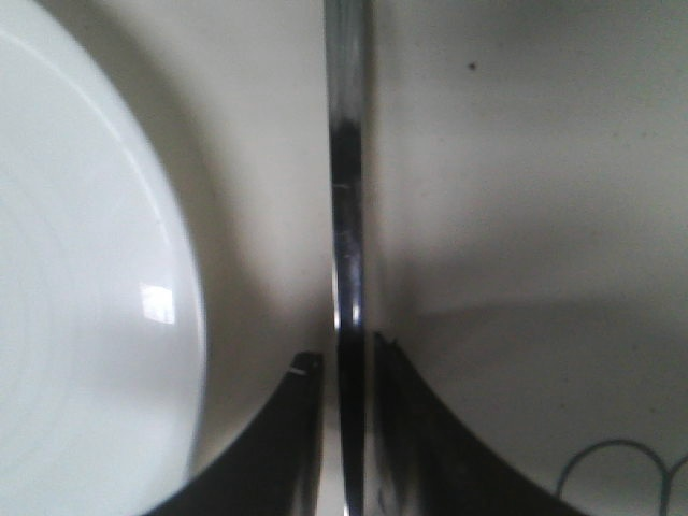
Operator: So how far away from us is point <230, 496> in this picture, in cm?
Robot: It's about 6.5 centimeters away.
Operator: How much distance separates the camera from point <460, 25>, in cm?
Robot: Its depth is about 11.7 centimeters.
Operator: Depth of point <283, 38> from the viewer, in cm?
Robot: Roughly 12.2 centimeters from the viewpoint.
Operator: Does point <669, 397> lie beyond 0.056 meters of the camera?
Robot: Yes
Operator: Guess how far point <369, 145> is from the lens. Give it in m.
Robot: 0.123 meters or so.
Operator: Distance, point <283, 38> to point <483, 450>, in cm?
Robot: roughly 9.6 centimeters
